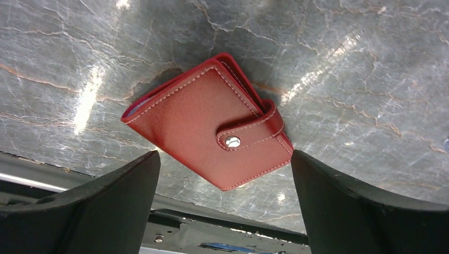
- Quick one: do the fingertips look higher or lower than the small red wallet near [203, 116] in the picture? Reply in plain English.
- The fingertips are lower in the picture.
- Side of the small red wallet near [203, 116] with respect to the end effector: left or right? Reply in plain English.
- To grasp the small red wallet near [203, 116], the jaws have to slide left.
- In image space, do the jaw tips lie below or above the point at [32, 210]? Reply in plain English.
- In the image, the jaw tips are above the point at [32, 210].
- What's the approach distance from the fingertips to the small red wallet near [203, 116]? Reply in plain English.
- The approach-axis offset between the TCP and the small red wallet near [203, 116] is 1 cm.
